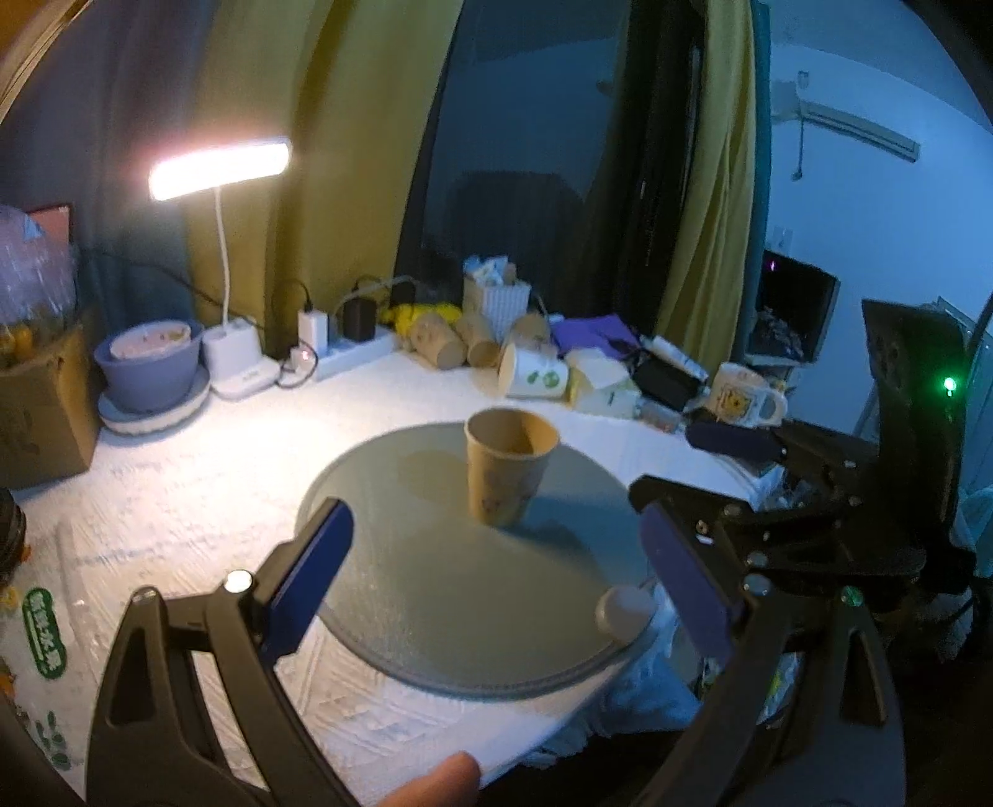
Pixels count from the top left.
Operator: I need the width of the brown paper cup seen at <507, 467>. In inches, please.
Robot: 2.5 in
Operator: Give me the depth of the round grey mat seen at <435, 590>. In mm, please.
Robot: 246 mm
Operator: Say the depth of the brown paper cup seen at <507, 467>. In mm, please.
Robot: 268 mm
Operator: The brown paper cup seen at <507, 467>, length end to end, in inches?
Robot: 3.9 in
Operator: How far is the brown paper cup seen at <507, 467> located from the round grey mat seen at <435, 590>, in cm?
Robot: 10.4 cm
